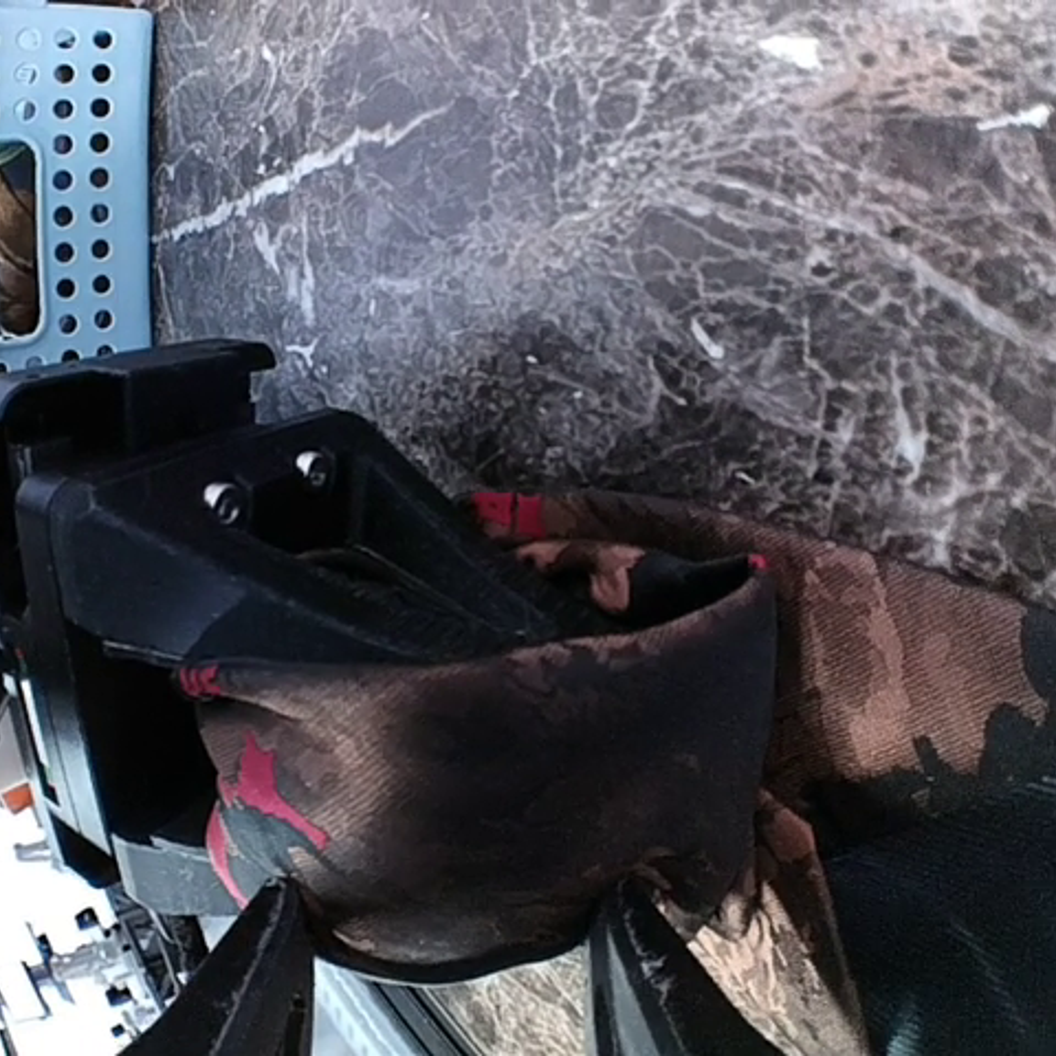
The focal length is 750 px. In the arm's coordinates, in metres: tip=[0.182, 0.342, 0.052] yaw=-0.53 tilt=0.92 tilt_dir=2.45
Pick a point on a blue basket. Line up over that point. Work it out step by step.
Blue basket: pixel (49, 75)
Spot straight below the gripper: (448, 911)
Offset right in the image ≈ -0.247 m
Offset up in the image ≈ 0.175 m
Image right, in the arm's axes = (cos(yaw), sin(yaw)) = (cos(-0.53), sin(-0.53)) = (0.863, -0.506)
Image up, in the arm's axes = (-sin(yaw), cos(yaw)) = (0.506, 0.863)
Move = offset right × image right + offset up × image up = -0.247 × (0.863, -0.506) + 0.175 × (0.506, 0.863) = (-0.125, 0.276) m
Target = tip + move = (0.182, 0.342) + (-0.125, 0.276) = (0.057, 0.618) m
Distance to move = √((-0.125)² + 0.276²) = 0.303 m
Already lined up (within 0.02 m)? 0.303 ≥ 0.02, so no
